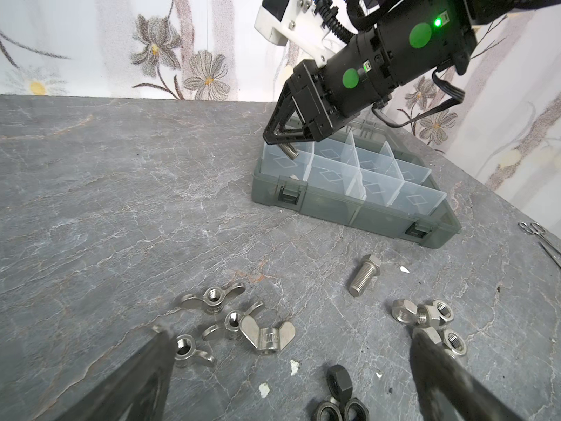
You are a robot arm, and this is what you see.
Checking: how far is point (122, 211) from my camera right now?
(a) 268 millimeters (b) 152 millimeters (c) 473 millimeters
a

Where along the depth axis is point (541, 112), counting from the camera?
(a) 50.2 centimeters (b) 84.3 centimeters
a

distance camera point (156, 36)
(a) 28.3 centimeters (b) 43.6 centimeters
b

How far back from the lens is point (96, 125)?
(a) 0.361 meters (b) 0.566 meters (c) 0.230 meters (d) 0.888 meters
a

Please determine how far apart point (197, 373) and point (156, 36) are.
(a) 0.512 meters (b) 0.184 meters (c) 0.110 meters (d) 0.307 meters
a

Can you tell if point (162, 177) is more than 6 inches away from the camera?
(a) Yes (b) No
a

